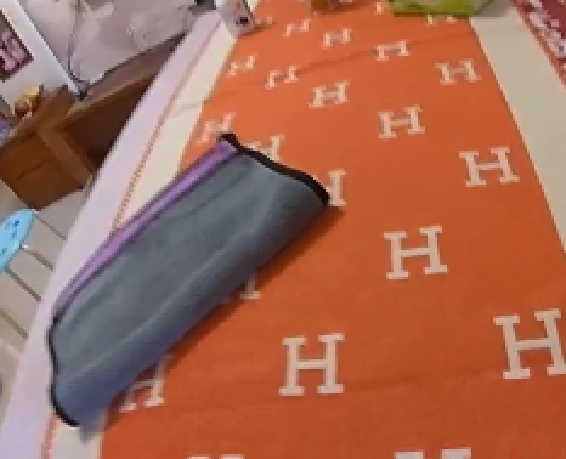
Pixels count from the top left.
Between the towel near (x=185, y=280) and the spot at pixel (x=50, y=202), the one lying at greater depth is the spot at pixel (x=50, y=202).
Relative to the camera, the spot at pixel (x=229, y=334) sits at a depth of 37.4 cm.
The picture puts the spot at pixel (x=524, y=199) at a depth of 34.7 cm.
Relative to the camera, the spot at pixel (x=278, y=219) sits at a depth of 40.5 cm.
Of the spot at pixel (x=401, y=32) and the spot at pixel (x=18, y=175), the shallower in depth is the spot at pixel (x=401, y=32).
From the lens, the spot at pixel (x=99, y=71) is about 258.7 cm away.
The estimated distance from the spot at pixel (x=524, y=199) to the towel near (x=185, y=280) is 28.6 cm.
